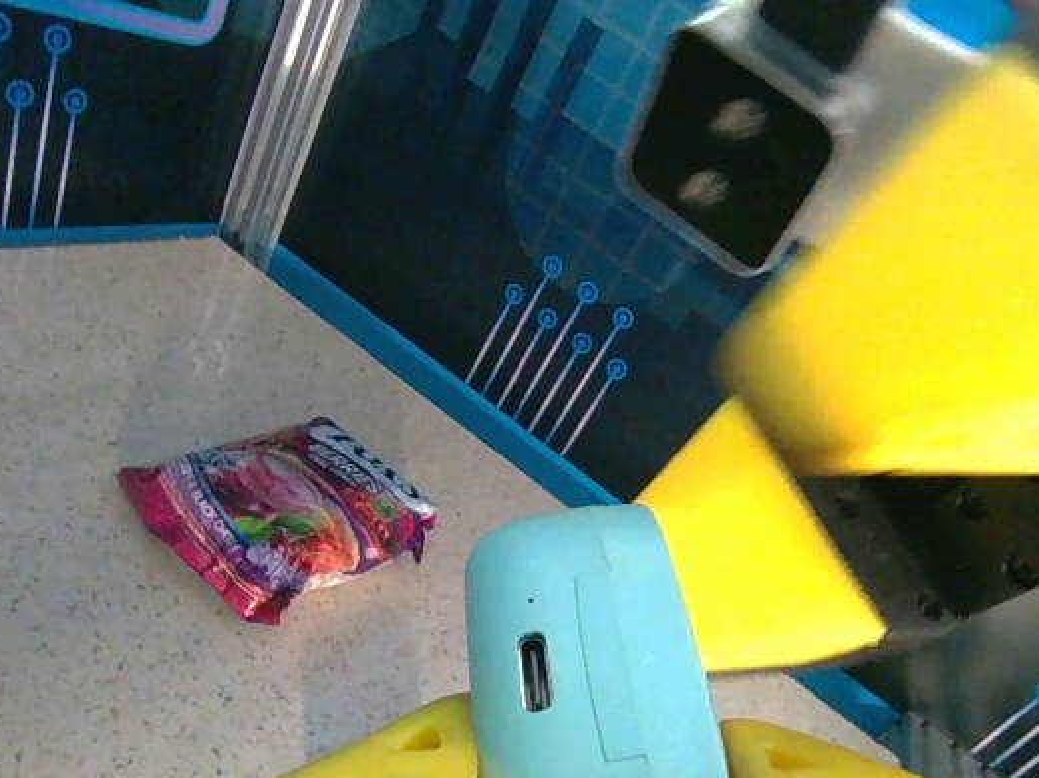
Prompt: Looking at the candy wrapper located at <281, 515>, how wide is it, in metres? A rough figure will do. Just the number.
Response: 0.13

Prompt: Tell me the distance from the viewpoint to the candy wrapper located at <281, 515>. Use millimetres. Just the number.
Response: 385

